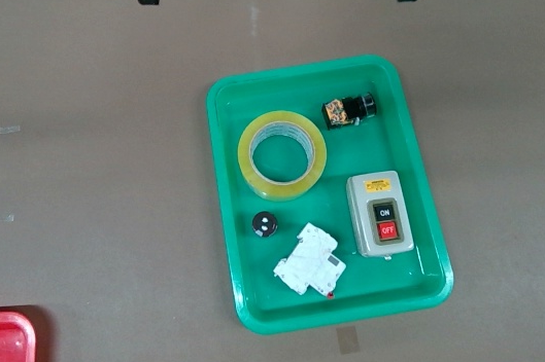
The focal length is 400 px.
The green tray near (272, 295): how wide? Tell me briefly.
263 millimetres
